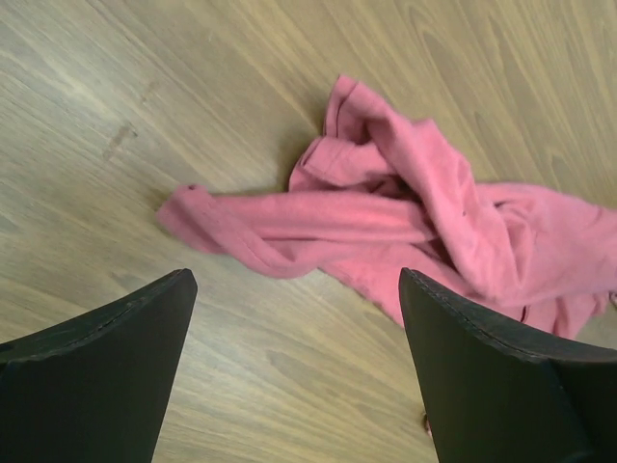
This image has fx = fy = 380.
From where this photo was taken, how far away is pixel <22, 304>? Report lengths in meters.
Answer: 0.194 meters
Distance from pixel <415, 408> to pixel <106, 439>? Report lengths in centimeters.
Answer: 35.8 centimeters
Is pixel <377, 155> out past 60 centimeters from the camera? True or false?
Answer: false
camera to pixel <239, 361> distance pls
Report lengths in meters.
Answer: 0.267 meters
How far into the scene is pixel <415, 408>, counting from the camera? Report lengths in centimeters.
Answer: 38.3 centimeters
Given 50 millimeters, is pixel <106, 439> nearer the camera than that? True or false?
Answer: false
